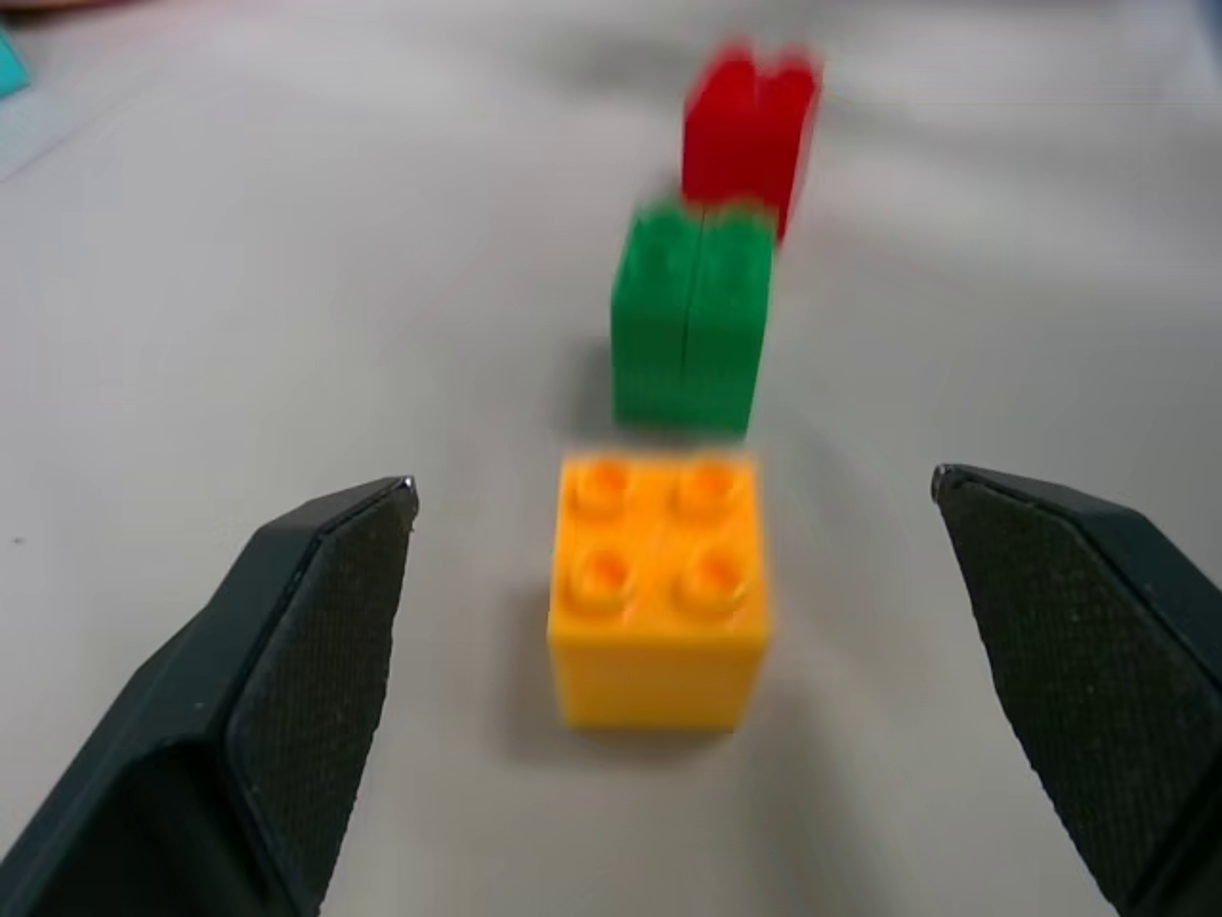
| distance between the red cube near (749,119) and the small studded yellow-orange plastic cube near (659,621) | 13.5 cm. |
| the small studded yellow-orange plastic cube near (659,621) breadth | 3.0 cm. |
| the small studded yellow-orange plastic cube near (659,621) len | 4.4 cm. |
